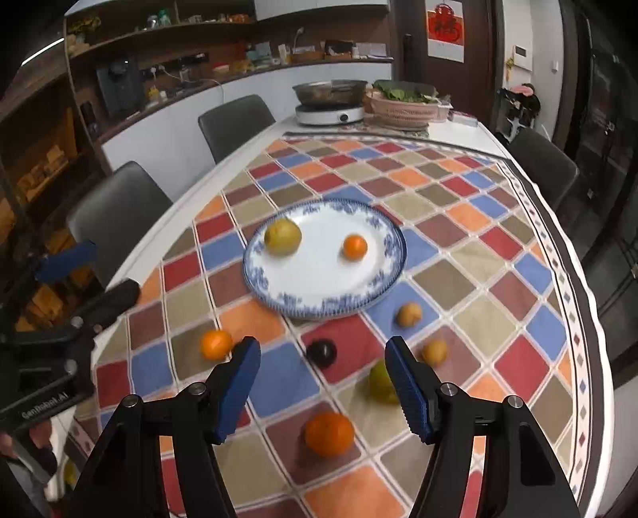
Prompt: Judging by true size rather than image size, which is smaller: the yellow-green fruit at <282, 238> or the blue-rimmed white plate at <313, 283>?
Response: yellow-green fruit

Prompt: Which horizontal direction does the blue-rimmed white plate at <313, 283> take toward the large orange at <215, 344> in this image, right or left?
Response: left

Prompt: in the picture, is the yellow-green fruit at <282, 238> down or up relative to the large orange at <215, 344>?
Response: up

